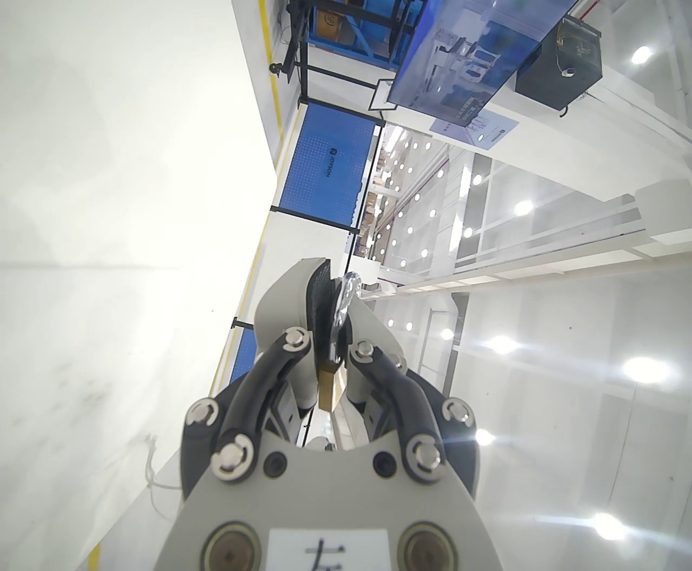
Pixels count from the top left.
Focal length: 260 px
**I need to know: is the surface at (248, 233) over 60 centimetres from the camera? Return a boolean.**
False

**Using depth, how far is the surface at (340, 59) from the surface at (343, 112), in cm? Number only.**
68.5

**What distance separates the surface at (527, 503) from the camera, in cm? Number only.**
411.4

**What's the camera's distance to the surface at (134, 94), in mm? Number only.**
159

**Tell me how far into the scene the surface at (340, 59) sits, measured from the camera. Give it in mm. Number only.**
2616

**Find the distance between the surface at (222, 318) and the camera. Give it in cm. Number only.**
50.6

